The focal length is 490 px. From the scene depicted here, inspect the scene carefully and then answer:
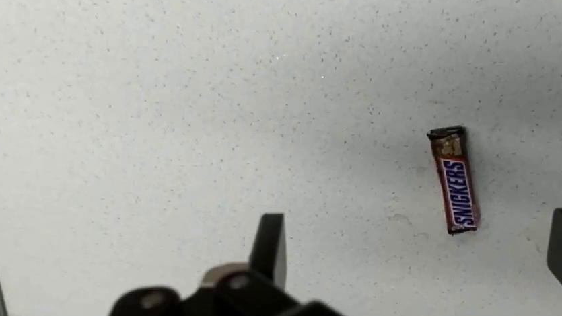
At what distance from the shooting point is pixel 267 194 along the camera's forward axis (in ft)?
1.779

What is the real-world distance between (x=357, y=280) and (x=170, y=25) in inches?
13.34

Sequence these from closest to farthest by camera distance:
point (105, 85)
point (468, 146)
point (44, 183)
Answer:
1. point (468, 146)
2. point (105, 85)
3. point (44, 183)

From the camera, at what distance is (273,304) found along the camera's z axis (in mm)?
106

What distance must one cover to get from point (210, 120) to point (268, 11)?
12.9cm

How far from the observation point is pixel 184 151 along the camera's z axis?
0.548 m

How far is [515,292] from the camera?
0.515 m

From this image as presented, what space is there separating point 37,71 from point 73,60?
0.158 ft

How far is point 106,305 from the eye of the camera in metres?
0.676

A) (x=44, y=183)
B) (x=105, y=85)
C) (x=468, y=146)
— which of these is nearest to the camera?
(x=468, y=146)

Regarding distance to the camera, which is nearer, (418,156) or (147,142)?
(418,156)

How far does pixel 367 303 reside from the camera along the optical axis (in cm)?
57.0

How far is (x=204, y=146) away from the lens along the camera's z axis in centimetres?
53.9

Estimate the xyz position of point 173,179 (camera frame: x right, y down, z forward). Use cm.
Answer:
(-11.9, 2.5, 56.7)

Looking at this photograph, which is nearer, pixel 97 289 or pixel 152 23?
pixel 152 23

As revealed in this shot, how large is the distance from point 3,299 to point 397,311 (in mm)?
551

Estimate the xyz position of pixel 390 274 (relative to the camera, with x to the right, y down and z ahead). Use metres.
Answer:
(0.124, 0.132, 0.545)

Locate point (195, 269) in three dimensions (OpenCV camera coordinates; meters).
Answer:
(-0.104, 0.138, 0.613)

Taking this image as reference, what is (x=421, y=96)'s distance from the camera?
1.497 feet

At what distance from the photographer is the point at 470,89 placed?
1.449 feet

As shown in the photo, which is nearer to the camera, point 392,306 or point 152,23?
point 152,23

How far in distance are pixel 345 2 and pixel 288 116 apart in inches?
4.85

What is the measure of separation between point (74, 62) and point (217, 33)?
6.43 inches
